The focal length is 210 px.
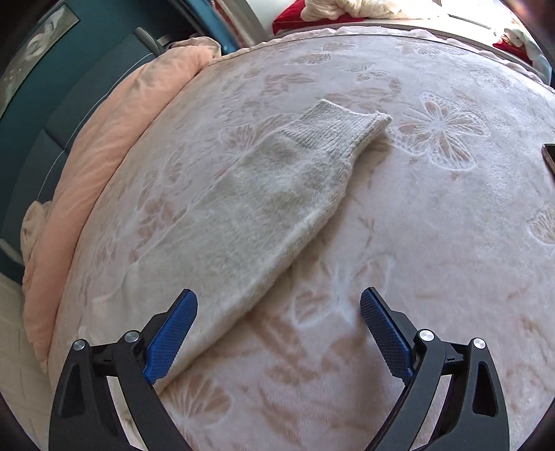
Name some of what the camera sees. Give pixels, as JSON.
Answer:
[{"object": "phone", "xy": [549, 156]}]

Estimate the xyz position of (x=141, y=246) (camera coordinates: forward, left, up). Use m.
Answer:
(0.191, 0.142, -0.013)

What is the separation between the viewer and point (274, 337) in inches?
4.64

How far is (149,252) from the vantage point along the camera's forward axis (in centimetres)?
17.8

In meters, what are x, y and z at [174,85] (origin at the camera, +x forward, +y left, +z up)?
(0.616, 0.402, 0.576)

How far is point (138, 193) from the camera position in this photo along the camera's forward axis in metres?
0.256

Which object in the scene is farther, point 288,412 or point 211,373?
point 211,373

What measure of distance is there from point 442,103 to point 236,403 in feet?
0.982

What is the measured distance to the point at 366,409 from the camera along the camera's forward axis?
3.14 inches

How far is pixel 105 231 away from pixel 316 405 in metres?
0.369

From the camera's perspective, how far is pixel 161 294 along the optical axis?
148 mm

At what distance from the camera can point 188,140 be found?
252mm

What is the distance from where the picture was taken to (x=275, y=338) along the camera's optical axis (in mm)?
118

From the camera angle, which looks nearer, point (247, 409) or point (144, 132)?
point (247, 409)

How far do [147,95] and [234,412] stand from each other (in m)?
0.932

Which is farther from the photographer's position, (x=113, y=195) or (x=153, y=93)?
(x=153, y=93)

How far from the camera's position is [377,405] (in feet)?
0.259

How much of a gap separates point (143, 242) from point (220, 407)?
17.0 cm
